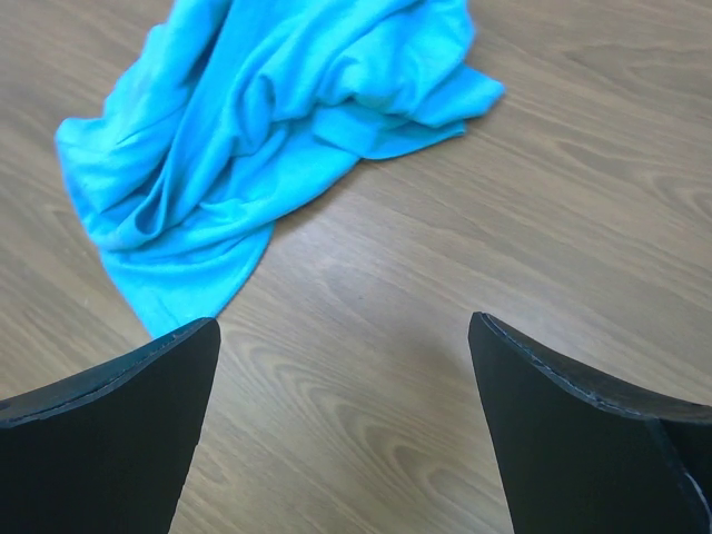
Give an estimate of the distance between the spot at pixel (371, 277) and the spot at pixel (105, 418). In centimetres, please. ~20.3 cm
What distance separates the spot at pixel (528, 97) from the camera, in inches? ~11.0 in
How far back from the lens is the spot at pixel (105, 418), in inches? ~3.3 in
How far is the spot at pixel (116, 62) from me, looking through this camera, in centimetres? ~35.0 cm
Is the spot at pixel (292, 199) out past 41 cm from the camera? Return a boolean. false
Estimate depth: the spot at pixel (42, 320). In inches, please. ~12.5 in
